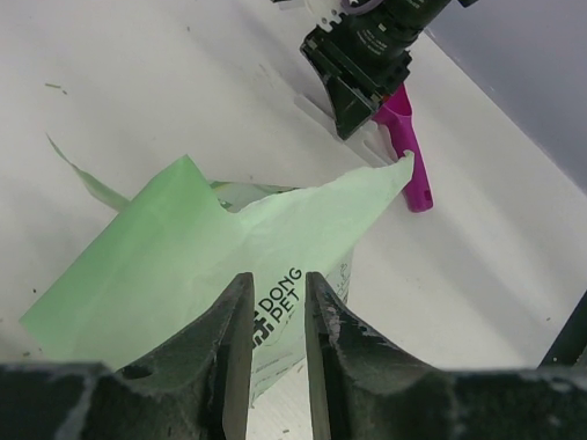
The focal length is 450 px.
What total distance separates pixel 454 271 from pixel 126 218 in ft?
1.39

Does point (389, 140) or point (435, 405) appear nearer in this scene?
point (435, 405)

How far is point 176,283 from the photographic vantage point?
0.19m

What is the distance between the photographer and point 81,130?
0.45m

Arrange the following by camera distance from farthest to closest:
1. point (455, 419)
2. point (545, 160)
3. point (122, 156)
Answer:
point (545, 160) > point (122, 156) > point (455, 419)

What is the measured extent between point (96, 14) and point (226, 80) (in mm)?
164

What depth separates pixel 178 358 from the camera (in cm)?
8.0

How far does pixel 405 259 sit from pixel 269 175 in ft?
0.58

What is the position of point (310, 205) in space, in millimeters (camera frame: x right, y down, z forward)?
(10, -8, 258)

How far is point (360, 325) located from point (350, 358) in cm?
1.9

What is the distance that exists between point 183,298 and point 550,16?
659 mm

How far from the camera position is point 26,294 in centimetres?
37.0

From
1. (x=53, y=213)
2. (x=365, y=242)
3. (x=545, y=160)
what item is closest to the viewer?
(x=53, y=213)

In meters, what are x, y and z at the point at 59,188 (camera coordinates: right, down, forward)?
(-0.218, -0.030, 0.415)

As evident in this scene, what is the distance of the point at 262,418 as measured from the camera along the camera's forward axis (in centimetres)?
38.8

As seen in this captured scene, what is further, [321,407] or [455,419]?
[321,407]

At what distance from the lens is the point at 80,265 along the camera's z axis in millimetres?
165

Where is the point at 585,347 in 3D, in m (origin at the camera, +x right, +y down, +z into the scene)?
(0.344, 0.151, 0.533)

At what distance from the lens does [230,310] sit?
0.348ft

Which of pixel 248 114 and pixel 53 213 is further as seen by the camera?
pixel 248 114

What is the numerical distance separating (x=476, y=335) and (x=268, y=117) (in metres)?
0.34

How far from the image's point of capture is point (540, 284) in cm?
54.9

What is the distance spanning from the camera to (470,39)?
27.91 inches
